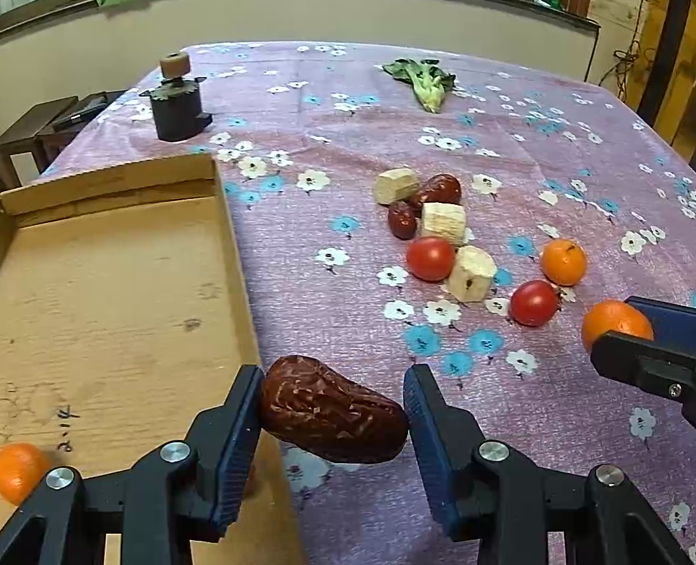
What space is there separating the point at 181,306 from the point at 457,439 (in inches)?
7.92

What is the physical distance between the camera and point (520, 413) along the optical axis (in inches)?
8.02

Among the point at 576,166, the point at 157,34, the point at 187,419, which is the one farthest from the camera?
the point at 157,34

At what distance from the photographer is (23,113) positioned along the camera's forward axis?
125.2 cm

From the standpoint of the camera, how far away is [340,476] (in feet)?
0.584

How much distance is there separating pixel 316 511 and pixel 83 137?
0.472 m

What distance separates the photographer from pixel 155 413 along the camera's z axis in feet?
0.607

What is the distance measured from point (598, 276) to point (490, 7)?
49.93 inches

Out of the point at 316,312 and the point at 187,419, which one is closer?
the point at 187,419

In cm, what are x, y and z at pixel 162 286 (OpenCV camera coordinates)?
(-12.2, 0.3, 24.6)

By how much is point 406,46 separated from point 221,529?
1.455m

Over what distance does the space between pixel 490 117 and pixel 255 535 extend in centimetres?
51.2

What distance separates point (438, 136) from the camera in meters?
0.419

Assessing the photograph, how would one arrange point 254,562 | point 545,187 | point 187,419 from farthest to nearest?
point 545,187, point 187,419, point 254,562

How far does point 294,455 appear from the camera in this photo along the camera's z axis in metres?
0.184

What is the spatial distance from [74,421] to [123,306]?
84mm

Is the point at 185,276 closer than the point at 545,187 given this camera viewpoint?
Yes

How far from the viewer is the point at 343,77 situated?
1.782ft

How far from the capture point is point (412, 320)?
0.810 ft

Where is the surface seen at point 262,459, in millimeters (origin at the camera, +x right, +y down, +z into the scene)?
(-40, 85, 176)

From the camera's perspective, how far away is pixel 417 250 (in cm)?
26.3

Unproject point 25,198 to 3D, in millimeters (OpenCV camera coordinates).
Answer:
(-269, -69, 252)

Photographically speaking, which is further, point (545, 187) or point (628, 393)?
point (545, 187)
